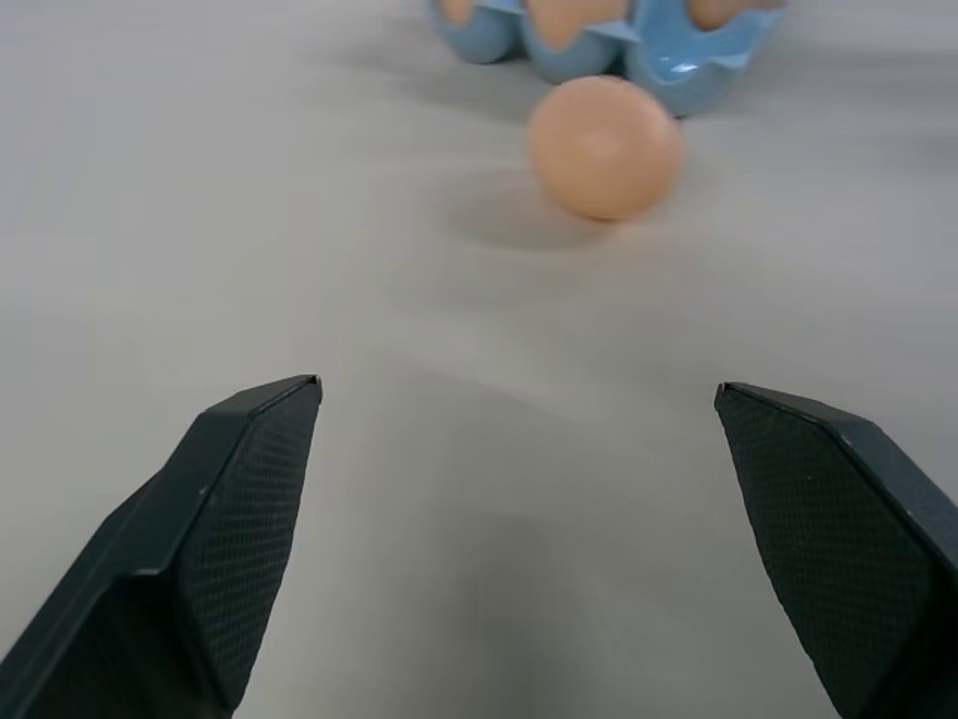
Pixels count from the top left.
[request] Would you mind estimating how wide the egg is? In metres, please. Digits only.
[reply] 0.047
